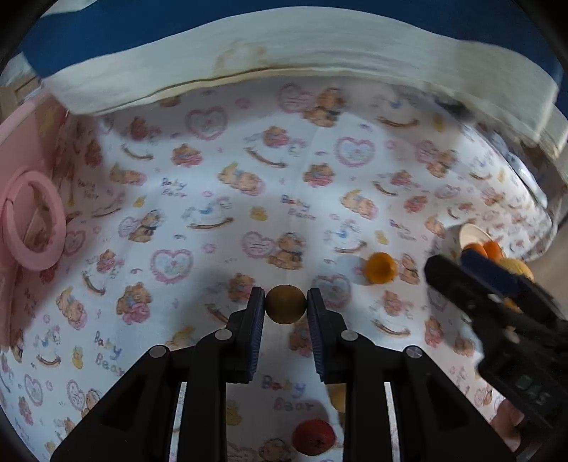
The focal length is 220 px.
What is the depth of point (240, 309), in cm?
14.8
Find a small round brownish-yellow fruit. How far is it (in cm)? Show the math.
Location: (286, 304)
Edge pixels: (285, 284), (285, 324)
Size in pixels = 324 − 284 = 40 px
Physical size ≈ 2.3 cm
Distance from the camera = focal length × physical size ÷ size in pixels = 220 × 2.3 ÷ 40 = 12.6 cm
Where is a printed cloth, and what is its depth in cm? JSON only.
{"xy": [220, 199], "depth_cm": 20.4}
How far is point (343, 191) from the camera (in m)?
0.223
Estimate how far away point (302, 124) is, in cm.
16.2
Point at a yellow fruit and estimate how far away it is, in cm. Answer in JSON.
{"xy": [337, 396], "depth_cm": 10.9}
